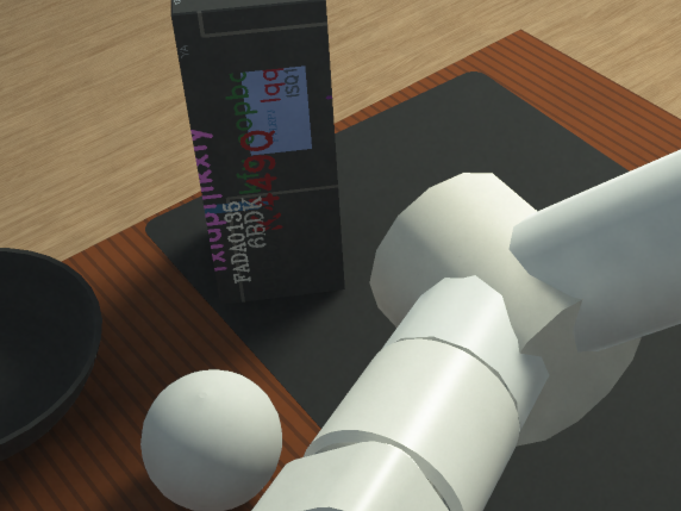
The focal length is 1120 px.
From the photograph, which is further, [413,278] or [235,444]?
[235,444]

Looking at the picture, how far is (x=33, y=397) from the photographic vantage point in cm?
60.4

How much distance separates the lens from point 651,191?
16.52 inches

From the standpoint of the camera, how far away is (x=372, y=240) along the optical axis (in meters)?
0.686

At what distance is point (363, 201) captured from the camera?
712mm

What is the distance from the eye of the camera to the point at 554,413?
0.480m

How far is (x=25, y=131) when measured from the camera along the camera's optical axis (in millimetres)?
2120

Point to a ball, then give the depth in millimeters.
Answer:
(211, 441), 508 millimeters

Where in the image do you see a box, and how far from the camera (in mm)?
(260, 111), 561 mm

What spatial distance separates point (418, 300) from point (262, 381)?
0.166 m

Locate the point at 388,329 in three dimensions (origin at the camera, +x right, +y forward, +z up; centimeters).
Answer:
(2.7, 63.1, -4.2)

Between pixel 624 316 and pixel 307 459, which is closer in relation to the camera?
pixel 307 459

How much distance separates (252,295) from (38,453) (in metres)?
0.146

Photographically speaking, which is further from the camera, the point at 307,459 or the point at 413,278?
the point at 413,278

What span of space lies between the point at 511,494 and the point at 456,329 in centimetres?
15.2

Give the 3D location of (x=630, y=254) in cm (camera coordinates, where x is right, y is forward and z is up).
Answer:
(11.0, 42.2, 0.0)

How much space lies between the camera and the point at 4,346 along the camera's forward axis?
631mm

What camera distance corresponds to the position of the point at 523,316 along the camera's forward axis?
1.443 ft

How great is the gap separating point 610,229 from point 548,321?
4.3 cm
